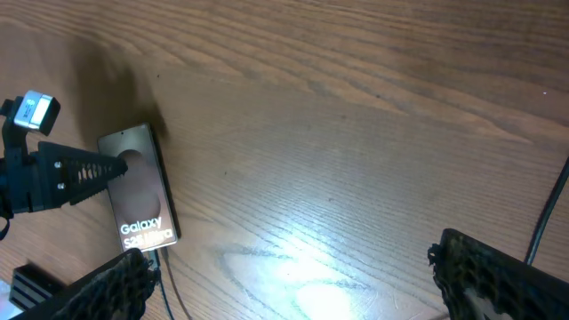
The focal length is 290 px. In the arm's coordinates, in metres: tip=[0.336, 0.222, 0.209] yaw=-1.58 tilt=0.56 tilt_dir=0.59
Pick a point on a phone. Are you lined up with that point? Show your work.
Phone: at (139, 195)
Spot straight below the gripper: (353, 198)
Error right in the picture ≈ -0.272 m
Error up in the picture ≈ -0.007 m
Picture right, in the arm's axes = (cos(yaw), sin(yaw)) = (cos(-1.58), sin(-1.58)) = (-0.009, -1.000)
Picture up, in the arm's axes = (-sin(yaw), cos(yaw)) = (1.000, -0.009)
Move = error right * picture right + error up * picture up = -0.272 * (-0.009, -1.000) + (-0.007) * (1.000, -0.009) = (-0.005, 0.272) m
Goal = tip + move = (0.336, 0.222) + (-0.005, 0.272) = (0.331, 0.494) m
Length of the move = sqrt((-0.005)^2 + 0.272^2) = 0.272 m
Lined up (within 0.02 m)? 0.272 >= 0.02, so no
